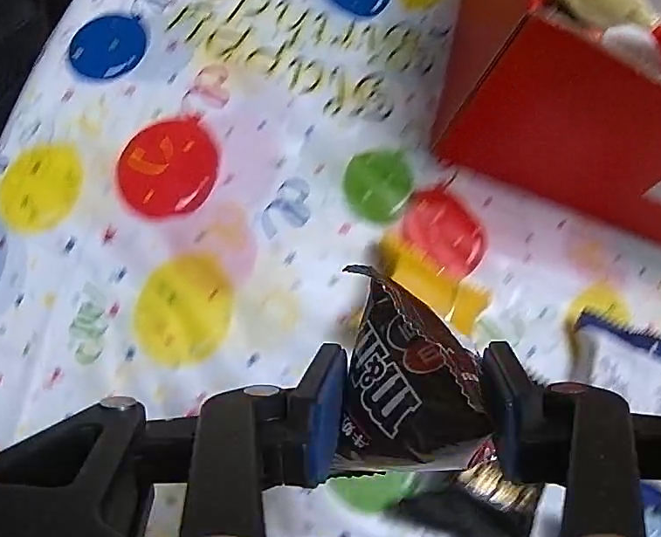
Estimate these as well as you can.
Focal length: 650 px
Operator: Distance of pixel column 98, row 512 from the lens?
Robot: Approximately 7.1cm.
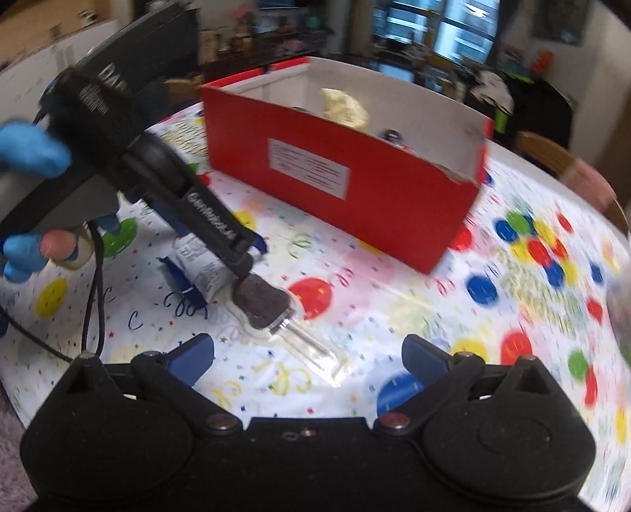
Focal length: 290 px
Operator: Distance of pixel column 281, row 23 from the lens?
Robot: Approximately 276.7cm.
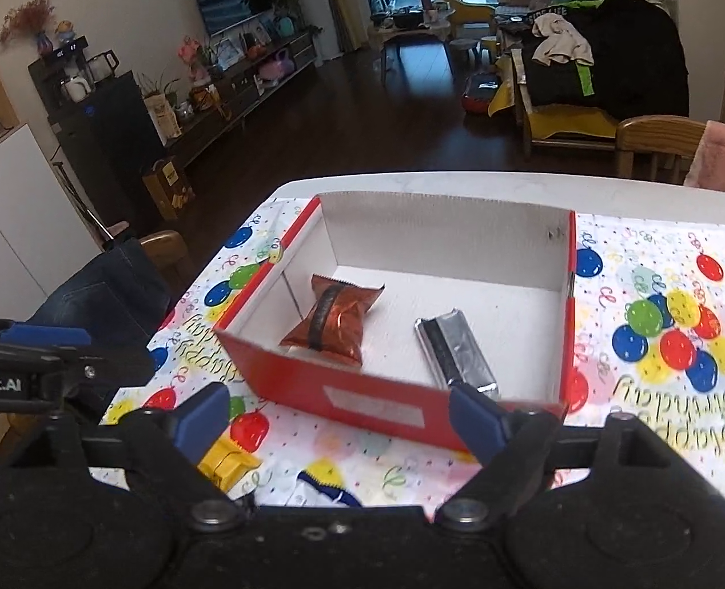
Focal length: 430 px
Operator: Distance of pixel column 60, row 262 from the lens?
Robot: Approximately 170.5cm.
